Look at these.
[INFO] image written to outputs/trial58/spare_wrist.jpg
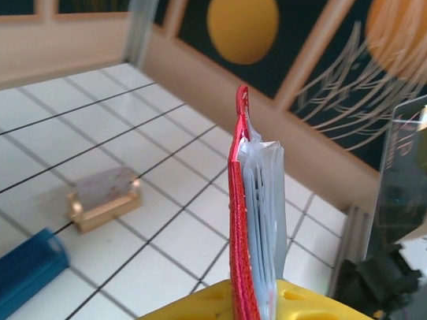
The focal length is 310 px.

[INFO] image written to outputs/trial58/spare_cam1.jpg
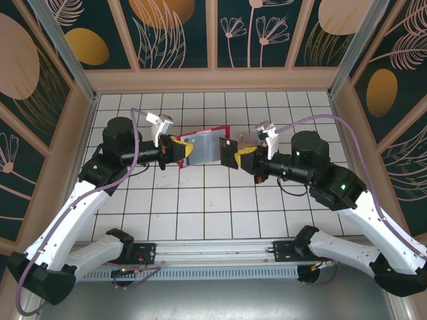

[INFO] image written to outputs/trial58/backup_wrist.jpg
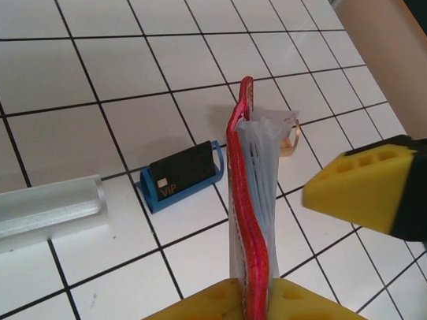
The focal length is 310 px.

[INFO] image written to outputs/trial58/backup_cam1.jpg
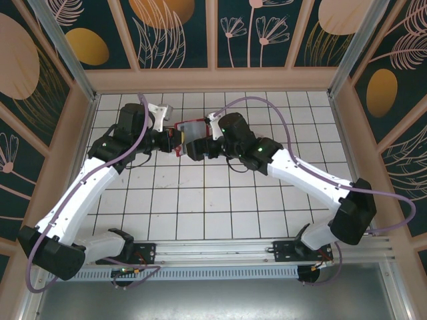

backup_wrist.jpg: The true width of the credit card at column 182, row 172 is four centimetres.
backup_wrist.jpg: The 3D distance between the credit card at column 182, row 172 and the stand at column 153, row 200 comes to five centimetres.
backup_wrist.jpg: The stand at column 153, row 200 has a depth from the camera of thirty-five centimetres.
